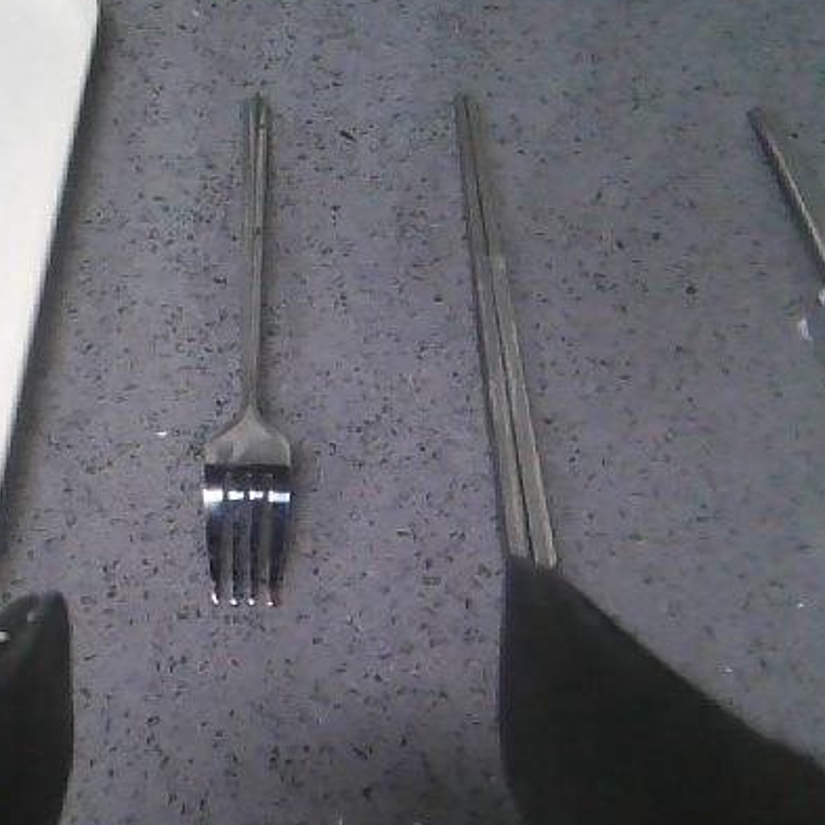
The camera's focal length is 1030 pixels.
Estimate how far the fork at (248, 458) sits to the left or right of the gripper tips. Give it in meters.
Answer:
0.01 m left.
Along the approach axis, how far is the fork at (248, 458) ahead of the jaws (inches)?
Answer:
Approx. 7 in.
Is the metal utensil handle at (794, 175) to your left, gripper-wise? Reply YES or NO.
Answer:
NO.
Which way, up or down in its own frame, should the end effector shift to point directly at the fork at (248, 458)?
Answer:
Down.
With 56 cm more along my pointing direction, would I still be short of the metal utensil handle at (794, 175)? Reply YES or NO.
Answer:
NO.
